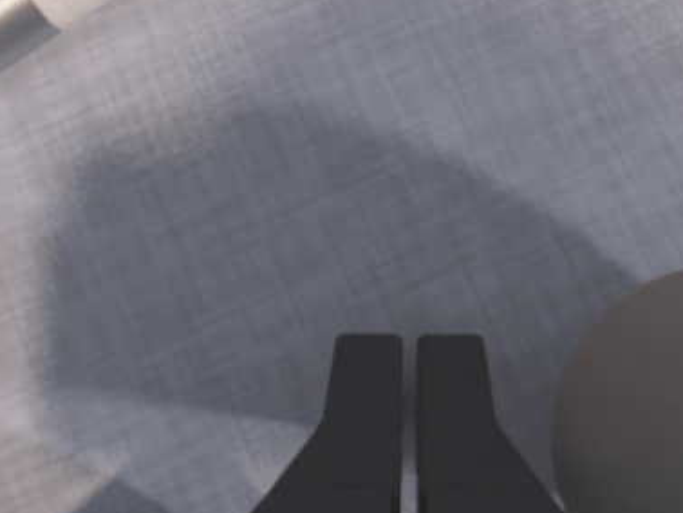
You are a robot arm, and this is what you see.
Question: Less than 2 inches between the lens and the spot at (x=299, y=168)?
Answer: No

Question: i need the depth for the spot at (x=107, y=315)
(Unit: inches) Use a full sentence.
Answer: The range from the camera to the spot at (x=107, y=315) is 5 inches.

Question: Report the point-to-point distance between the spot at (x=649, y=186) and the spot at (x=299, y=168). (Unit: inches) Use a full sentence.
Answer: The distance from the spot at (x=649, y=186) to the spot at (x=299, y=168) is 2 inches.

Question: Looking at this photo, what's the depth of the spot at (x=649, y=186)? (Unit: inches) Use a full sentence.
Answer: The spot at (x=649, y=186) lies at roughly 5 inches from the camera.

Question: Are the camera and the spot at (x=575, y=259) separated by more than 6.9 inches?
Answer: No

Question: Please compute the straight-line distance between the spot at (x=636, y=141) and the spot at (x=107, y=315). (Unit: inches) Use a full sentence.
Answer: The spot at (x=107, y=315) lies at a distance from the spot at (x=636, y=141) of about 3 inches.

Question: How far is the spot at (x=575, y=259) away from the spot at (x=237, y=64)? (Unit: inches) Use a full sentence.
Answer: Going straight from the spot at (x=575, y=259) to the spot at (x=237, y=64) covers 2 inches.

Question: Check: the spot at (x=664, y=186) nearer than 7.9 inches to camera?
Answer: Yes

